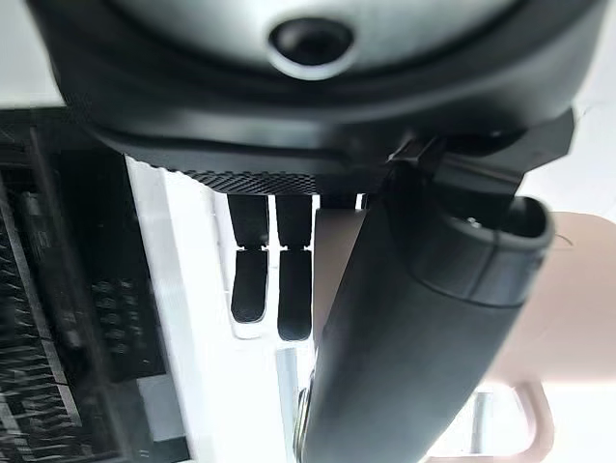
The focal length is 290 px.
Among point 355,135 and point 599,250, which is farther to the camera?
point 599,250

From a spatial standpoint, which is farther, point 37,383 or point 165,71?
point 37,383

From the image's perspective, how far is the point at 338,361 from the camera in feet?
0.26

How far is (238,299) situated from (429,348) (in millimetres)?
101

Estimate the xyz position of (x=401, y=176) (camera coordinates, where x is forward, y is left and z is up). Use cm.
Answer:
(6.1, -2.0, 1.2)

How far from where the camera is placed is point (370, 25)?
0.04m

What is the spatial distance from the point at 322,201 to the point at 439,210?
2.67 inches

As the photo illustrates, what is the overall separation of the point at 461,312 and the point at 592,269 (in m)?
0.08

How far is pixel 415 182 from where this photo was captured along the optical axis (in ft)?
0.19

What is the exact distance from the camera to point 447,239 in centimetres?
5.4

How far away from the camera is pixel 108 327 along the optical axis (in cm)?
41.7

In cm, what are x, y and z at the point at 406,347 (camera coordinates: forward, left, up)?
(6.7, -2.3, -2.7)

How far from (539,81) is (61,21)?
6.9cm

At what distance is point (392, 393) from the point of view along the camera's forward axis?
0.07m

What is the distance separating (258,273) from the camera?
0.15m

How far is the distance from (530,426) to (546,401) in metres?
0.01

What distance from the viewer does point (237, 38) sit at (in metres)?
0.04

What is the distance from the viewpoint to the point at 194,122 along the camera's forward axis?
53 mm

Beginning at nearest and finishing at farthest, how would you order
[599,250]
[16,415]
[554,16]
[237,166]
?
[554,16] < [237,166] < [599,250] < [16,415]

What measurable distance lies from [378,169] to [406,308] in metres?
0.03

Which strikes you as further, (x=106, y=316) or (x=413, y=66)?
(x=106, y=316)

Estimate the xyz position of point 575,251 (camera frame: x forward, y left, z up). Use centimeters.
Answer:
(9.9, -9.5, -0.7)

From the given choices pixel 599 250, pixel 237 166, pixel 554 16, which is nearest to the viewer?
pixel 554 16
